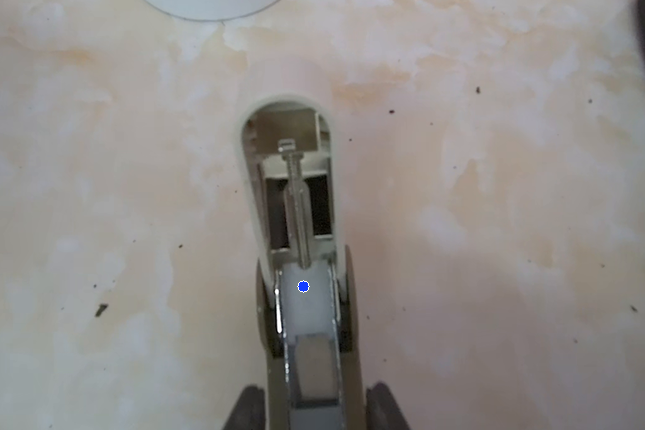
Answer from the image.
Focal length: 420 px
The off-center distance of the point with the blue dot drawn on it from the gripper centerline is 1mm to the left.
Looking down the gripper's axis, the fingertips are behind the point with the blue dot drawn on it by 23mm.
